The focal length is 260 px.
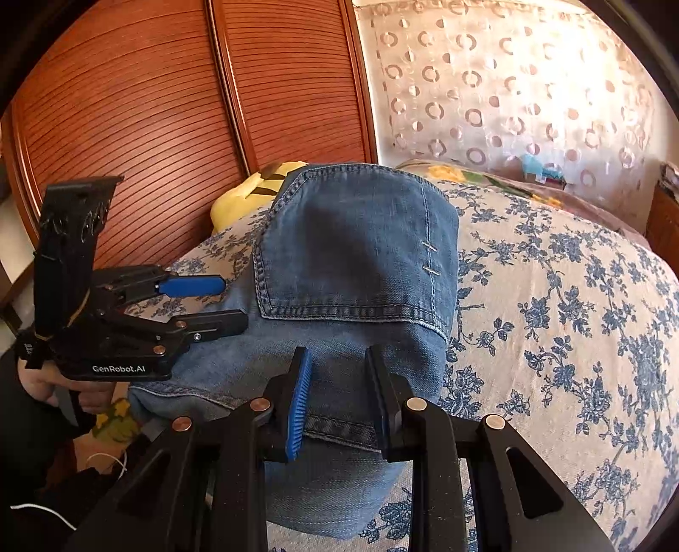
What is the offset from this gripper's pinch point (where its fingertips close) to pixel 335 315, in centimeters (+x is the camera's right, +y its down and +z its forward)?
(-0.3, -2.3, 1.5)

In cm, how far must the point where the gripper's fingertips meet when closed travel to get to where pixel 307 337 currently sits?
2.3

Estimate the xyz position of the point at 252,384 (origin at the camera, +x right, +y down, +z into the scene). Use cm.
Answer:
(-4.3, 4.7, 12.1)

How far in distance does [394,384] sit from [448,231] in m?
0.141

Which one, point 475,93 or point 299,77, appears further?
point 475,93

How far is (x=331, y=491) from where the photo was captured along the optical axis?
0.084 metres

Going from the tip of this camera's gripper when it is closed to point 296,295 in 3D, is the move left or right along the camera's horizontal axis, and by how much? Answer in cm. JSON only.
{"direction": "left", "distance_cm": 2.6}

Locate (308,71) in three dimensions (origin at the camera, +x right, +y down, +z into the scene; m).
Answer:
(-0.110, -0.836, 0.733)

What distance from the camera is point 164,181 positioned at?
54.9 cm

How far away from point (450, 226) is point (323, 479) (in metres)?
0.193

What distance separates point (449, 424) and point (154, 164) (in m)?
0.777

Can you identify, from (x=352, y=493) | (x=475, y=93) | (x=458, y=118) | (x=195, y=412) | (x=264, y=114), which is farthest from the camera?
(x=458, y=118)

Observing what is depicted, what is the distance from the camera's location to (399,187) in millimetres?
189

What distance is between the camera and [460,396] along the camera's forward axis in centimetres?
13.8

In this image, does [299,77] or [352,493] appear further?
[299,77]

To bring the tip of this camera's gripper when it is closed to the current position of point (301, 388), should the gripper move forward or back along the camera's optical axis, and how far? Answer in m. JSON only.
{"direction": "back", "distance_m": 0.039}

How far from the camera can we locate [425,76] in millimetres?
1353

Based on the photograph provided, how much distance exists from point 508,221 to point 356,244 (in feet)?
0.804

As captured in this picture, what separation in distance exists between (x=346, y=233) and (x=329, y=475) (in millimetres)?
137

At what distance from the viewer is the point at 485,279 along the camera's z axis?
20.9cm

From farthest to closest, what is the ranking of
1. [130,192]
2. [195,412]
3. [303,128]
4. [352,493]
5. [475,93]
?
[475,93] > [303,128] > [130,192] > [195,412] > [352,493]

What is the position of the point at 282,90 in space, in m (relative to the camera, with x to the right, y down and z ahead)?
(-0.191, -0.695, 0.696)

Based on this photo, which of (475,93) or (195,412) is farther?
(475,93)

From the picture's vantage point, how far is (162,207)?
22.56 inches

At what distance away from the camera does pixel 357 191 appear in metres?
0.190

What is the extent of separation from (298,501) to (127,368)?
10.5cm

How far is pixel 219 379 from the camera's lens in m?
0.123
